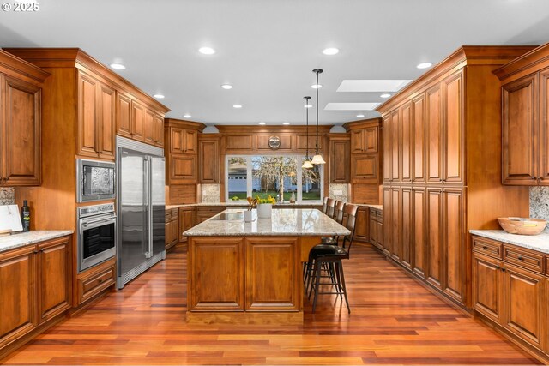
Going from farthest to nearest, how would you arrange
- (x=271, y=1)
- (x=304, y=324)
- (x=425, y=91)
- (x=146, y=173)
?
(x=146, y=173)
(x=425, y=91)
(x=304, y=324)
(x=271, y=1)

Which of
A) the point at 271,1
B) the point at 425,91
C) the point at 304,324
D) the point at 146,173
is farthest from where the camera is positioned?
the point at 146,173

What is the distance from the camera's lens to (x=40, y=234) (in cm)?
320

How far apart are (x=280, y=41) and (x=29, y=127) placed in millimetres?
2489

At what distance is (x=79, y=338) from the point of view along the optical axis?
9.84 feet

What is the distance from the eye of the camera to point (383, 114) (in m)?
5.85

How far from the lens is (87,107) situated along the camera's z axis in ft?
12.0

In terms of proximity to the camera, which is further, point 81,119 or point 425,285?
point 425,285

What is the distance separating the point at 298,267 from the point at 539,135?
235 cm

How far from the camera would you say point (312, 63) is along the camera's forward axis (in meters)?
3.84

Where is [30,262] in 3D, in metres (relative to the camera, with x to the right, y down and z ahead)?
(-2.01, 0.66, 2.90)

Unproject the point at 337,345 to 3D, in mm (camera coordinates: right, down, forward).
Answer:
(507, 1305, 2840)

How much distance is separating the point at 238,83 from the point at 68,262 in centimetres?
284

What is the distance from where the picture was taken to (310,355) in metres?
2.68

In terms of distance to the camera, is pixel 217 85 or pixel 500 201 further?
pixel 217 85

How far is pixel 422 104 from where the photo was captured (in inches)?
171

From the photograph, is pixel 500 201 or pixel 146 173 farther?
pixel 146 173

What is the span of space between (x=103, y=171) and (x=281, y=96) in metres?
2.70

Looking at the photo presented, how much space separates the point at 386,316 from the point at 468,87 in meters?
2.36

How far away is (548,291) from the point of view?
2.50m

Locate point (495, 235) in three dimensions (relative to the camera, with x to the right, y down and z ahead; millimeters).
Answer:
(1947, 461, 3111)

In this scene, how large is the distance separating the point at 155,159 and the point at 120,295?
82.2 inches

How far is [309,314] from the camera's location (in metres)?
3.47
